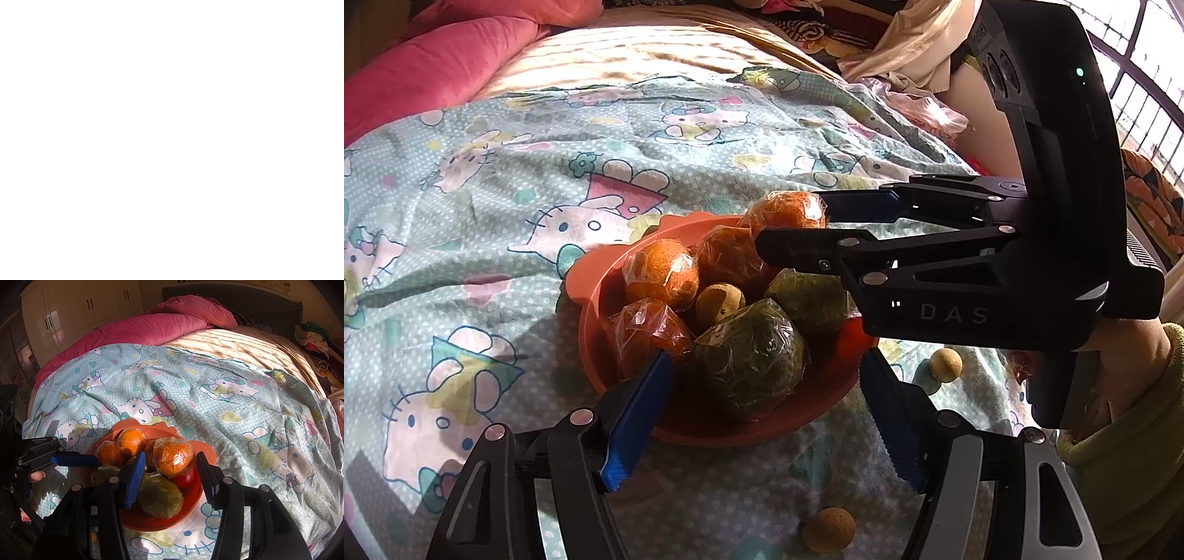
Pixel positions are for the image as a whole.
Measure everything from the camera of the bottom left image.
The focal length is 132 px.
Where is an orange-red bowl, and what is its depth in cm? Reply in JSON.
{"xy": [207, 450], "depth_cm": 15.2}
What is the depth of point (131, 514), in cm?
11.0
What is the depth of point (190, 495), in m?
0.116
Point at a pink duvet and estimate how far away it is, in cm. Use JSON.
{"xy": [150, 327], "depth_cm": 44.3}
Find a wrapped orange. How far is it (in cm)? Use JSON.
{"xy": [174, 456], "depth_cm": 10.9}
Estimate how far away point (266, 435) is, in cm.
16.3
